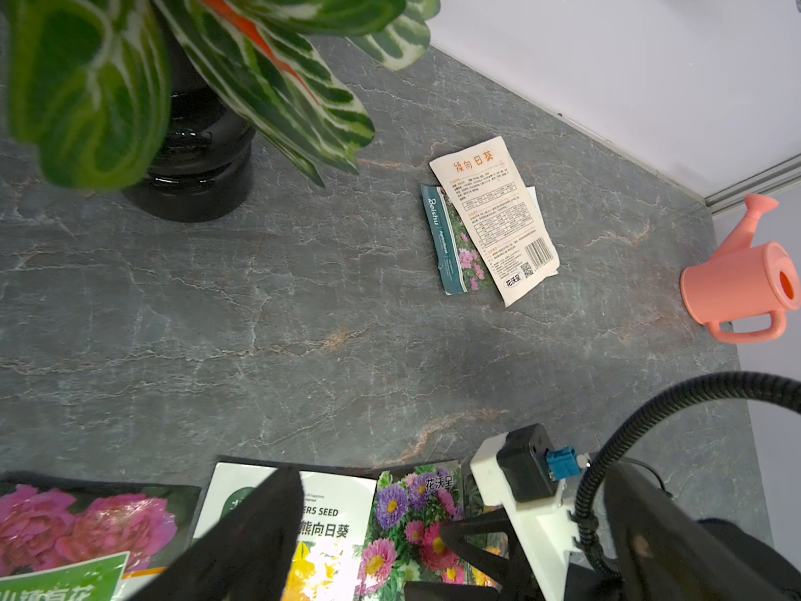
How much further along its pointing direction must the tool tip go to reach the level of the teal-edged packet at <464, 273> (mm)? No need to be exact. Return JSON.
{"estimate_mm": 272}
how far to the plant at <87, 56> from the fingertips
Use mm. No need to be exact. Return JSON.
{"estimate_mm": 121}
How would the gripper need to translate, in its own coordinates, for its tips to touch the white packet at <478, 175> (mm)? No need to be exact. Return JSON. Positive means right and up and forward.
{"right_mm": 38, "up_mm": 19, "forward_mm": 356}
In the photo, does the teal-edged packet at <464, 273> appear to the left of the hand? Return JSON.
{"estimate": false}
